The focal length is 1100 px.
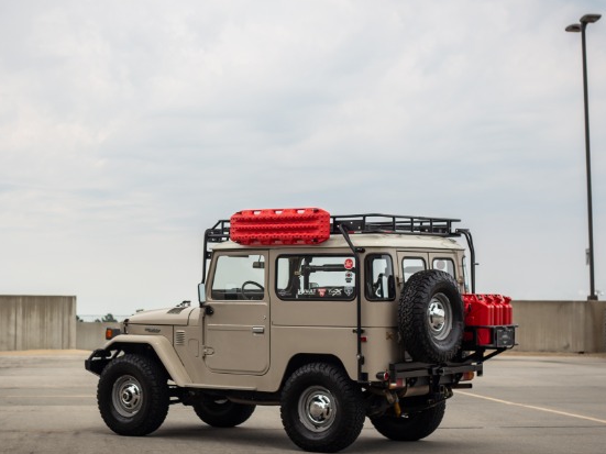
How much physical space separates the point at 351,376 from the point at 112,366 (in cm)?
364

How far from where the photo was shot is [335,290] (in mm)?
13310

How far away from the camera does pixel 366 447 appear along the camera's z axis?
1387 cm

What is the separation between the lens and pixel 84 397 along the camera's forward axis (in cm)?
2082

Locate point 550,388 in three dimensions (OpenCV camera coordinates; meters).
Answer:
(5.45, 3.56, 24.50)

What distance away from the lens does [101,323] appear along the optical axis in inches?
1798

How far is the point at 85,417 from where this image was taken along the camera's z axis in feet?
56.0

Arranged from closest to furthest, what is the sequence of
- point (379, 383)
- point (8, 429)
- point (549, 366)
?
point (379, 383), point (8, 429), point (549, 366)

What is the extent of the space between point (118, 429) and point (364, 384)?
3.70 meters

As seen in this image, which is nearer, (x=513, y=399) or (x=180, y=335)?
(x=180, y=335)

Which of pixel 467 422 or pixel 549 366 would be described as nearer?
pixel 467 422

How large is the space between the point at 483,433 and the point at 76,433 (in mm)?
5705

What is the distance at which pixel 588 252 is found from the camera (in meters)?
42.0

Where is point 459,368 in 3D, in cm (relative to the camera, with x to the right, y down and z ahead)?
(192, 175, 1364)

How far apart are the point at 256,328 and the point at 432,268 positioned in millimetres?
2312

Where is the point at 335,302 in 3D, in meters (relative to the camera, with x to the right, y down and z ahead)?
(0.39, 0.91, 13.23)

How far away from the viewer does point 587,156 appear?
4211cm

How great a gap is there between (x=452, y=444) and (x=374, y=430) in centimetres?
182

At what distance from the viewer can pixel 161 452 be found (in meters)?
13.0

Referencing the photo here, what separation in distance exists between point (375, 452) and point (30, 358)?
2370cm

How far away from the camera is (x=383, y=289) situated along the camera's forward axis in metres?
13.0

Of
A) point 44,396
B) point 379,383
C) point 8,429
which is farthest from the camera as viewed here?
point 44,396

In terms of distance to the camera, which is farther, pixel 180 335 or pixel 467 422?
pixel 467 422
